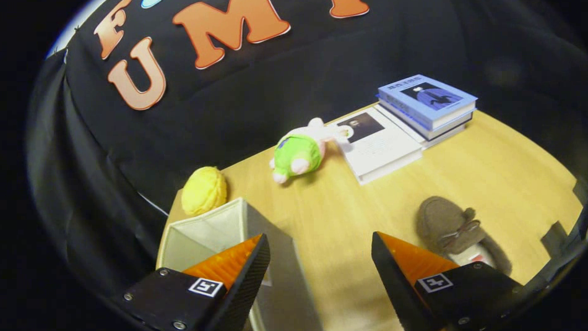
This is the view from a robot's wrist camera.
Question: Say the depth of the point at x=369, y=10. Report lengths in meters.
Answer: 0.476

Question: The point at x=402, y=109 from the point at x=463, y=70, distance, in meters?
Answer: 0.635

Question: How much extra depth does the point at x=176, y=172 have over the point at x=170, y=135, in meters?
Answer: 0.135

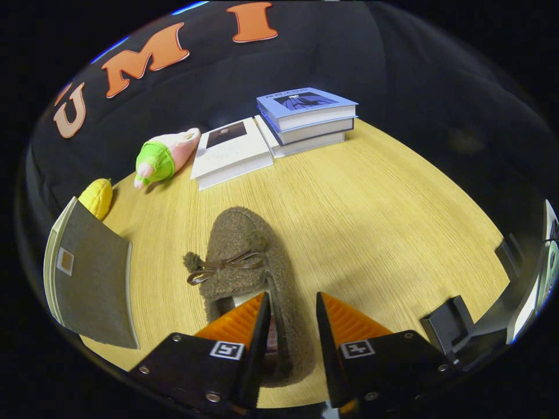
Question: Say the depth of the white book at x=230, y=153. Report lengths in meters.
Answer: 0.366

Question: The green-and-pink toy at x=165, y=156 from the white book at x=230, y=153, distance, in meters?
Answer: 0.163

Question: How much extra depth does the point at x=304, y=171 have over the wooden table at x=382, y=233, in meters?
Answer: 0.112

